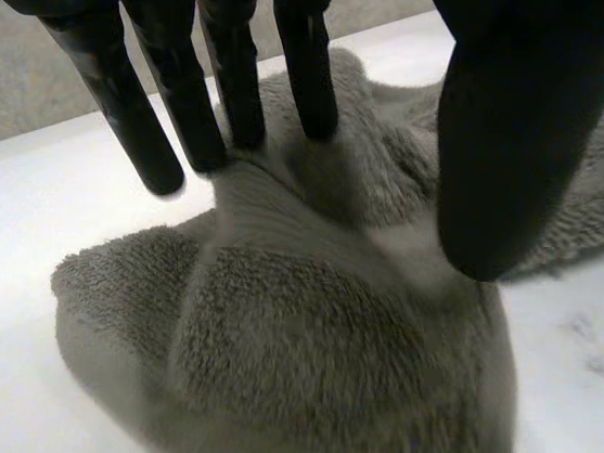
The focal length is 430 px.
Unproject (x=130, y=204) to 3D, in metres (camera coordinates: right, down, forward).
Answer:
(-0.116, -0.015, 0.289)

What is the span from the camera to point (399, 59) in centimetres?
46.2

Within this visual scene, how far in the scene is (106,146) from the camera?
430mm

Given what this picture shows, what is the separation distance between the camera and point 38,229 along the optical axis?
28.5cm

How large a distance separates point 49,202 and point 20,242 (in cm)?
6.3

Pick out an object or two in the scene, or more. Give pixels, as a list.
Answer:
- towel [313,339]

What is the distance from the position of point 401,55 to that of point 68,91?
1.589 feet

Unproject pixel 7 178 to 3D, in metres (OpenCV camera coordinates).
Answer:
(-0.286, -0.047, 0.411)

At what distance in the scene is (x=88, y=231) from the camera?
267 mm

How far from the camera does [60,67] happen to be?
0.616 meters

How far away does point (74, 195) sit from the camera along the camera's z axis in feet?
1.073

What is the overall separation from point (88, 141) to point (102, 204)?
214mm

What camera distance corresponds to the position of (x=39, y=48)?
599mm

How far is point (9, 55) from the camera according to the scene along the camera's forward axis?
0.591 metres

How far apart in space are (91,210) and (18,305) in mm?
98
